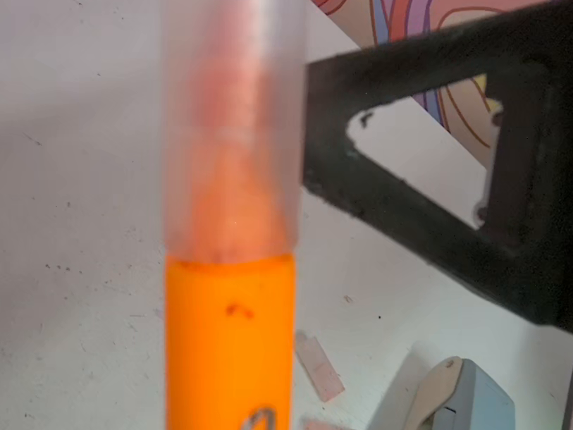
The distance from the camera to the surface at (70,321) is ten inches.
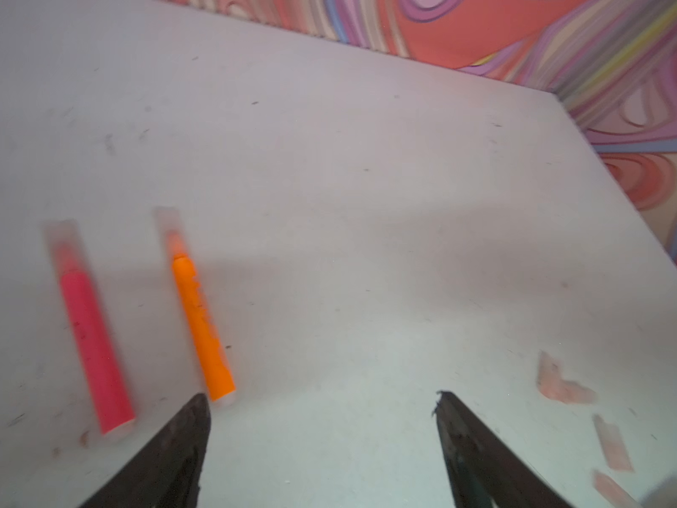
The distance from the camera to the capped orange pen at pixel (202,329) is seven inches.
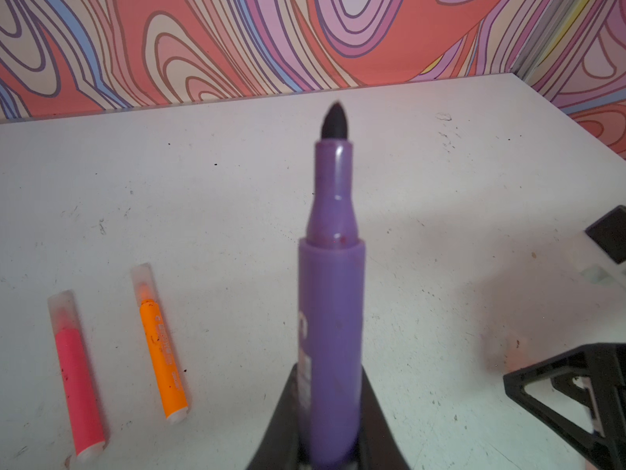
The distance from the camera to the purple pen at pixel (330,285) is two inches.
